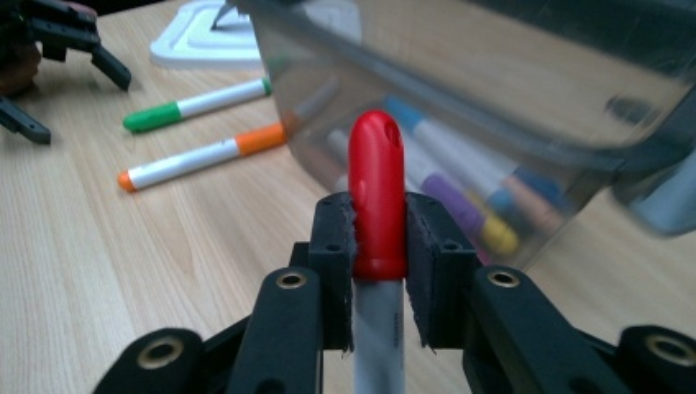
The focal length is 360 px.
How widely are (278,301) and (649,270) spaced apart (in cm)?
25.7

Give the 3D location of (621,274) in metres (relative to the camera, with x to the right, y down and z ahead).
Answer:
(0.169, 0.048, 0.218)

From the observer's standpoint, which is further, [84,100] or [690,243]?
[84,100]

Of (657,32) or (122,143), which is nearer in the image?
(657,32)

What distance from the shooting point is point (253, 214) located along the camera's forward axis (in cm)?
25.3

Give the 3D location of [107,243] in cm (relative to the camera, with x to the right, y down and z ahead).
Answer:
(-16.0, 3.1, 23.7)

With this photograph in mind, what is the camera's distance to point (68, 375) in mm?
183

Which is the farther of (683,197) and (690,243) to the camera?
(690,243)

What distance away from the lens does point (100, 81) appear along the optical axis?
0.38 metres

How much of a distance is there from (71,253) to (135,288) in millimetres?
58

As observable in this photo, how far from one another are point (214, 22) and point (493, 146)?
1.391 ft

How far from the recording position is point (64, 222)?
0.25 metres

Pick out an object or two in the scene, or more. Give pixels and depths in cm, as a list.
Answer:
- red marker [375, 197]: 9.5 cm

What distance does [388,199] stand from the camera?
95mm

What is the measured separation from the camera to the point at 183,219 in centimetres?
25.0

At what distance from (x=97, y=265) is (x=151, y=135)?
5.17 inches

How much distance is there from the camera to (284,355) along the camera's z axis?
0.05 m

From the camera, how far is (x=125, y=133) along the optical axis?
1.032 feet
